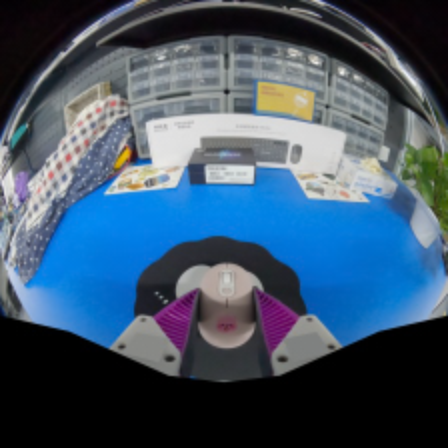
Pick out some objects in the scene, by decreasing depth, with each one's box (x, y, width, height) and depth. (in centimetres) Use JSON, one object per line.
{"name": "illustrated paper card", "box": [106, 164, 78, 30], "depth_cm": 42.6}
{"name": "clear plastic drawer cabinet", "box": [130, 94, 96, 64], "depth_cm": 39.6}
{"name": "white keyboard box", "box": [146, 114, 200, 60], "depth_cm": 39.3}
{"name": "illustrated paper card", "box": [292, 172, 78, 30], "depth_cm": 38.5}
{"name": "clear plastic drawer cabinet", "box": [228, 92, 98, 32], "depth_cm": 38.2}
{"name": "small black box", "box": [188, 148, 68, 36], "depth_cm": 35.5}
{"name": "illustrated paper card", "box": [254, 82, 62, 40], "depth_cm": 31.8}
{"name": "black mouse pad", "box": [134, 236, 172, 80], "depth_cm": 20.9}

